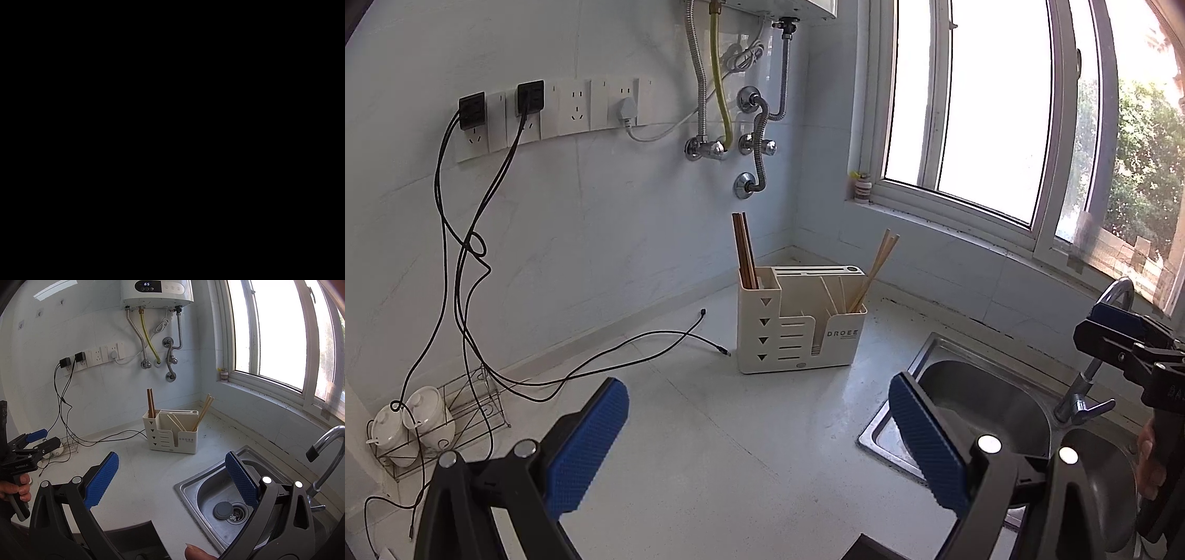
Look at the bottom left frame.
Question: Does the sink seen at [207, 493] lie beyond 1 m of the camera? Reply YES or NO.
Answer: NO

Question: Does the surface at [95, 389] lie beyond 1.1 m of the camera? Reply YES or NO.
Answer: NO

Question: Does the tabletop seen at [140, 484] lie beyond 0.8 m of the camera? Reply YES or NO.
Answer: NO

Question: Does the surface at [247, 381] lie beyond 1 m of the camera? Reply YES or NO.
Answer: NO

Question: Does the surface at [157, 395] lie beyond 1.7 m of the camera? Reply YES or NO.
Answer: NO

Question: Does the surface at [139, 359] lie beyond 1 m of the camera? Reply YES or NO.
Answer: NO

